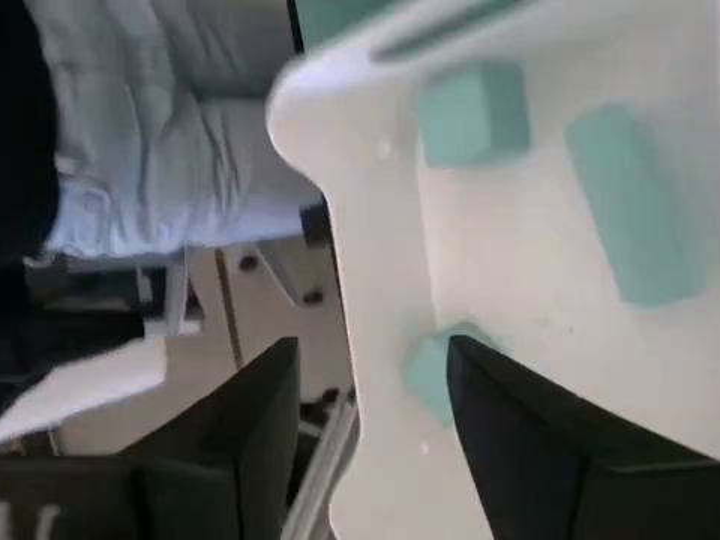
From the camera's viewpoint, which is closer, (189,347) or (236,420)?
(236,420)

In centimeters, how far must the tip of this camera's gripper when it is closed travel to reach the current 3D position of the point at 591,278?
11.5

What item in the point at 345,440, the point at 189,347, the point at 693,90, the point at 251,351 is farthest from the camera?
the point at 189,347

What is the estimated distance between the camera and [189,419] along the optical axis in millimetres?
65

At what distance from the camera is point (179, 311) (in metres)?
1.160

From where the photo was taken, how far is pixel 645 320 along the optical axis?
176 mm

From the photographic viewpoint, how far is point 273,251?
1.543 m

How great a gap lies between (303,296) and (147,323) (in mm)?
551

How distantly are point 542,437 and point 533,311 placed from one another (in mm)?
144

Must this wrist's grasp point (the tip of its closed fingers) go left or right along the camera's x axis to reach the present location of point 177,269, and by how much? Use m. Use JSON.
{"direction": "left", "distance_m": 0.456}

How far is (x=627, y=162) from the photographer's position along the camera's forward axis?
0.171m

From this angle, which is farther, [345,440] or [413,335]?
[345,440]

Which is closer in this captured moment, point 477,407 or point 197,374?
point 477,407

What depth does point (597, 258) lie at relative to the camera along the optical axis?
184mm

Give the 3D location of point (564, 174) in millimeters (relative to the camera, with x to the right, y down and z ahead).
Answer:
(76, -35, 186)

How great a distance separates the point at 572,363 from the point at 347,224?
111 millimetres

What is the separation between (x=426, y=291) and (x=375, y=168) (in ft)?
0.213

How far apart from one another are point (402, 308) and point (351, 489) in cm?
8.8

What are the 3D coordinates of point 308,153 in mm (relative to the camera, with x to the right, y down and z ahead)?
(-22, -49, 206)

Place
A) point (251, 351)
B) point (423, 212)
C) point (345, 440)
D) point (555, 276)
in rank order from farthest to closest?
point (251, 351), point (345, 440), point (423, 212), point (555, 276)

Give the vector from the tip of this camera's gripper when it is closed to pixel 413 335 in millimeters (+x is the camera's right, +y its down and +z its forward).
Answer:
(24, 14, 138)

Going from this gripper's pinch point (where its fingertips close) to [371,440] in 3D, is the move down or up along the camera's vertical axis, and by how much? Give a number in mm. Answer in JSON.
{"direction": "down", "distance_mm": 59}

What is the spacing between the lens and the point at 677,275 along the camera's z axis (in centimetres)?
16.7

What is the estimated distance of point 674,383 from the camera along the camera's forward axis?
0.173 metres

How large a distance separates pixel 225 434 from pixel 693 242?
6.38 inches

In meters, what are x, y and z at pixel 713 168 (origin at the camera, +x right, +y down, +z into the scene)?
(0.108, -0.031, 0.156)

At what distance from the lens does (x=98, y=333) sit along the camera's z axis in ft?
3.330
